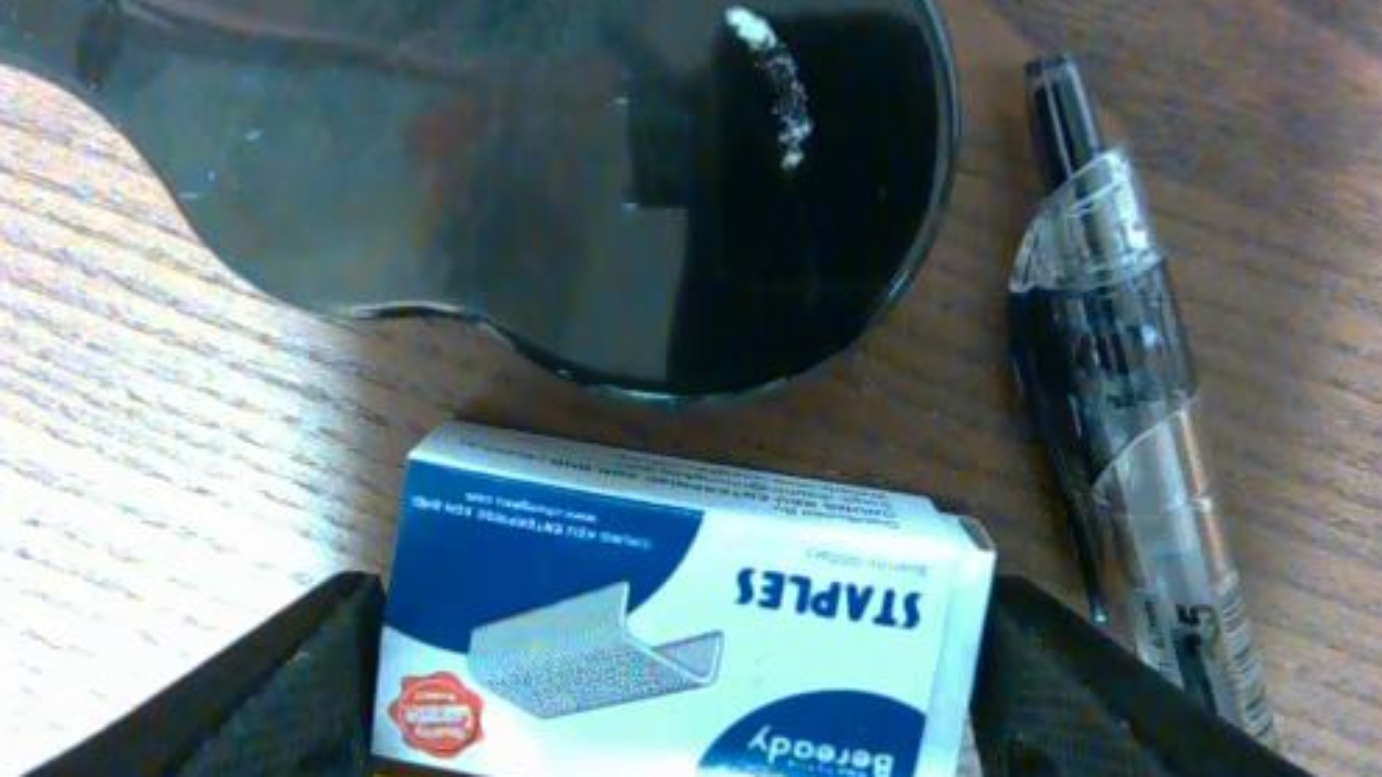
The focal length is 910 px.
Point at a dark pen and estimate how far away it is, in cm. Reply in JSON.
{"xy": [1101, 357], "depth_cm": 8.2}
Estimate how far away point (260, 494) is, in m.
0.099
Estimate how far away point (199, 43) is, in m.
0.075
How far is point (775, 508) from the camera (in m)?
0.085
